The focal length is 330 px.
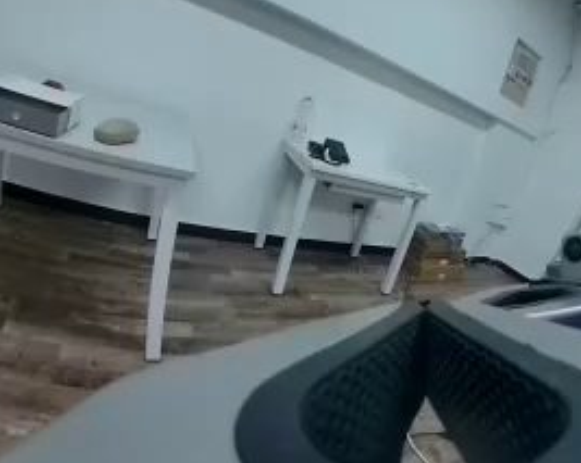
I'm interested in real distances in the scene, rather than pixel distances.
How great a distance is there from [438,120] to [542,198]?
1.451 m

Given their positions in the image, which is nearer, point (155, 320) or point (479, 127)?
point (155, 320)

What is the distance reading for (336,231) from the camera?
2.515m

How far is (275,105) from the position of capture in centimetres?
195.1

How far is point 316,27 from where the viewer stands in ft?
5.810

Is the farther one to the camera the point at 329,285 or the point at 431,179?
the point at 431,179

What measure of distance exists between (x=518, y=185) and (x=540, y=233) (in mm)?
574

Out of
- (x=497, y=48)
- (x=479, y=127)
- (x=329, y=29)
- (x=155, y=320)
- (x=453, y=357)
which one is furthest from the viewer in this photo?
(x=479, y=127)

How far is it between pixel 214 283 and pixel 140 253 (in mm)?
439

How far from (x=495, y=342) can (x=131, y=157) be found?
3.301 feet

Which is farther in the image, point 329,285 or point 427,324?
point 329,285

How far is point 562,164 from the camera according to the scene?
2.342m

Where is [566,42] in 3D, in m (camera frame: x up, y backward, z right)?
(1.873, -2.113, 2.669)

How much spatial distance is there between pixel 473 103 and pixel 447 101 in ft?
0.723

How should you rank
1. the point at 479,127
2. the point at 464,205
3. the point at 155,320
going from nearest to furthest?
the point at 155,320
the point at 479,127
the point at 464,205

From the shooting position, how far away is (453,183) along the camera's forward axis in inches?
102.09

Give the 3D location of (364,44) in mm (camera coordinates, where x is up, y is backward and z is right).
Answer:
(1119, -1753, 379)

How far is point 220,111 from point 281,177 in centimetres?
55.4

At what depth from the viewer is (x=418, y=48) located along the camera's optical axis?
72.55 inches

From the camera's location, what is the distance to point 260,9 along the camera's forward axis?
1.669 meters

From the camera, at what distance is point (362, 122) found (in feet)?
6.992

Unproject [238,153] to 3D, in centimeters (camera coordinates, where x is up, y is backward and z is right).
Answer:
(45.5, -204.1, -32.5)

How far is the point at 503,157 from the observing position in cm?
259.6
